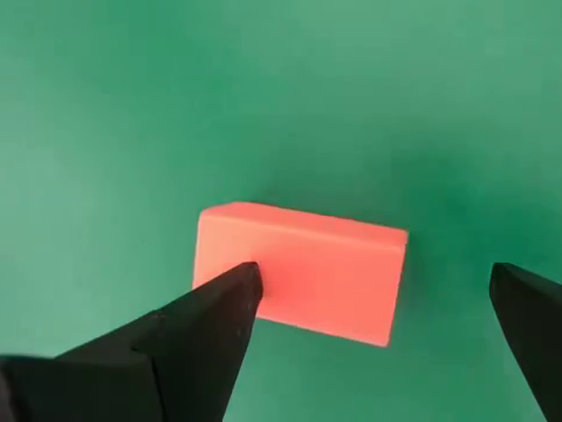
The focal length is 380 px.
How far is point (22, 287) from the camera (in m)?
0.15
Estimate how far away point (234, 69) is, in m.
0.12
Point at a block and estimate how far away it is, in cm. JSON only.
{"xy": [328, 258], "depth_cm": 10.5}
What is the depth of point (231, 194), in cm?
12.9
